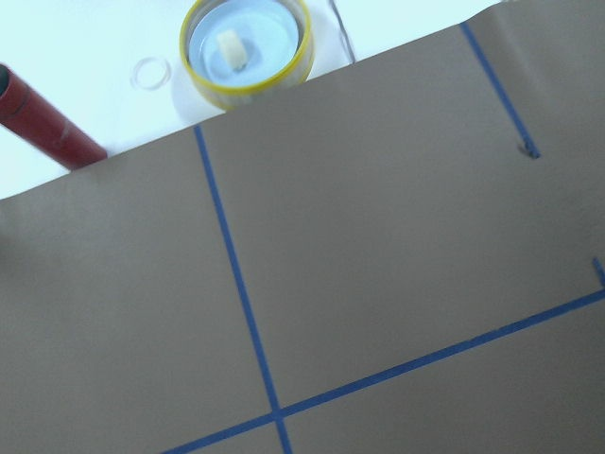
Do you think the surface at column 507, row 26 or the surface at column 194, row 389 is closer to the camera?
The surface at column 194, row 389
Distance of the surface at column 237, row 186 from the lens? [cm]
60.2 cm
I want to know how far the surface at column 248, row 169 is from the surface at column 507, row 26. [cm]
41.8 cm
